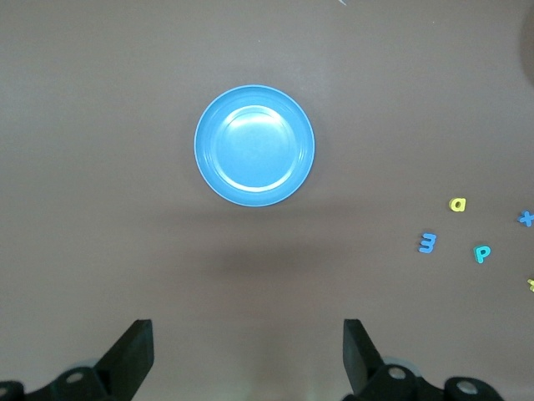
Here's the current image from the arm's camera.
Work out how far the blue plate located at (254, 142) is from the camera's viewpoint. Spell it out.
Fifty-five centimetres

What vertical correction in the tool frame aligns the tool tip with the blue plate? Spell it out.
Thirteen centimetres up

